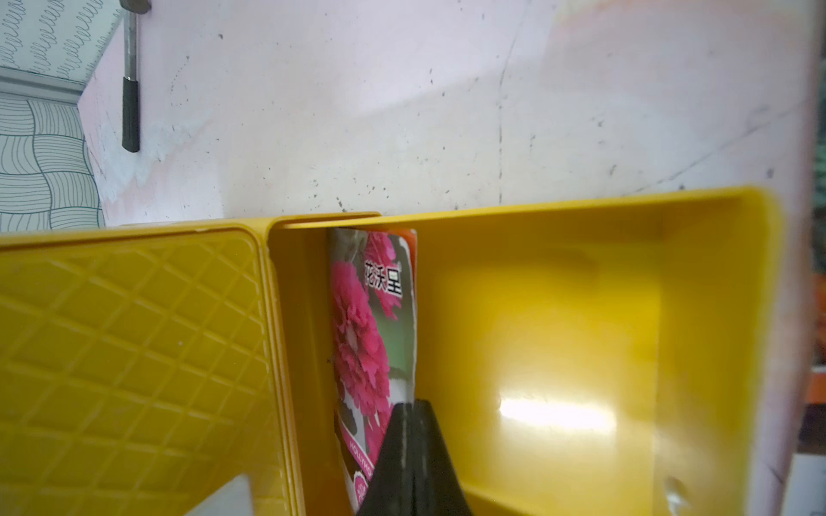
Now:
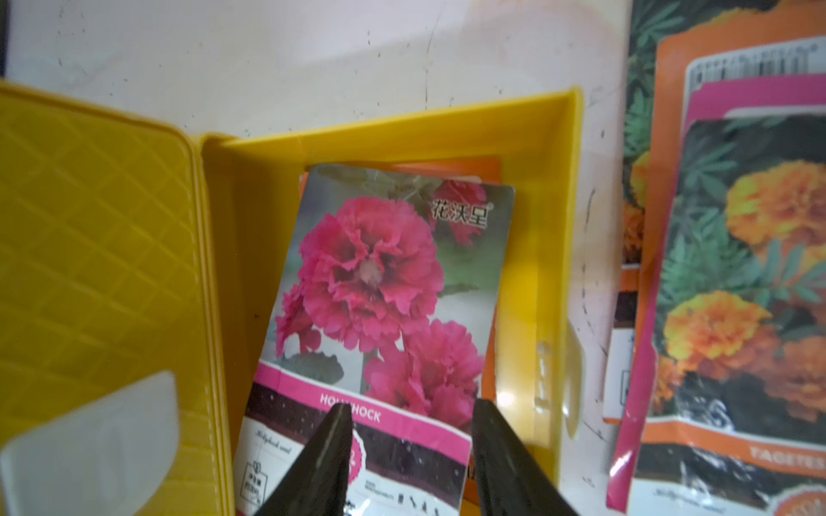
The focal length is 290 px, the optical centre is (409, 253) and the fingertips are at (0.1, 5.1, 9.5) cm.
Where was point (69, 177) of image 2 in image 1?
[148, 304]
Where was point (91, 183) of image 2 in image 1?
[168, 304]
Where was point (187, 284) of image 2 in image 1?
[259, 376]
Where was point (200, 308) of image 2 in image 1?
[272, 395]
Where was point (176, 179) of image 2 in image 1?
[244, 275]
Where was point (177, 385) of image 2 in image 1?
[251, 486]
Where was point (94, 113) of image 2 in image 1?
[166, 233]
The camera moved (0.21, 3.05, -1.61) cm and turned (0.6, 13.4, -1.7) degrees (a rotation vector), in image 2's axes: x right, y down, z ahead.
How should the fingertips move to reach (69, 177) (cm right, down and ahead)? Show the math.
Same point in image 1: (148, 304)
Lens distortion: small
Without the rotation = (148, 304) rotated by (-0.6, -13.4, 1.7) degrees = (-14, 312)
Shift in y = 312 − 177 = 135 px
Pixels from centre = 312 − 253 = 59 px
Depth = (focal length × move down − pixels from centre × move ahead) / shift = (290 × 3.05 − 59 × (-1.61)) / 135 = (884.5 − (-94.99)) / 135 = 979.49 / 135 = 7.3 cm
Right of the camera = (x − centre x) × depth / focal length = (69 − 409) × 7.3 / 290 = -8.6 cm
Down from the camera = (y − centre y) × depth / focal length = (177 − 253) × 7.3 / 290 = -1.9 cm
Offset = (right, down, depth) − fingertips = (-8.6, -1.9, 7.3) − (0.1, 5.1, 9.5) = (-8.7, -7.0, -2.2) cm
Would the fingertips close on that exact spot? no
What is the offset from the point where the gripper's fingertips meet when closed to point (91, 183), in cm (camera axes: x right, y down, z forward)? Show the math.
Same point in image 1: (168, 304)
Lens distortion: small
Without the rotation = (168, 304) rotated by (-0.6, -13.4, 1.7) degrees = (19, 312)
Shift in y = 312 − 183 = 129 px
Pixels from centre = 312 − 253 = 59 px
Depth = (focal length × move down − pixels from centre × move ahead) / shift = (290 × 3.05 − 59 × (-1.61)) / 129 = (884.5 − (-94.99)) / 129 = 979.49 / 129 = 7.6 cm
Right of the camera ≈ -8.4 cm
Down from the camera ≈ -1.7 cm
Offset = (right, down, depth) − fingertips = (-8.4, -1.7, 7.6) − (0.1, 5.1, 9.5) = (-8.5, -6.8, -1.9) cm
Would the fingertips close on that exact spot? no
